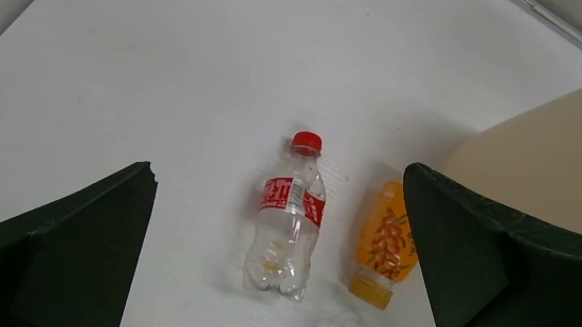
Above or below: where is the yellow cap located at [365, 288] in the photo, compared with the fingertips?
The yellow cap located at [365, 288] appears below the fingertips in the photo.

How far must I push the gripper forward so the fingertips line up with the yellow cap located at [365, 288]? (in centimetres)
About 4.3 cm.

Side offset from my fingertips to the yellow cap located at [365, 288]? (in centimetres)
Close to 7.3 cm right.

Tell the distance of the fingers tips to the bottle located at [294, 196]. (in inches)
It measures 8.9 in.

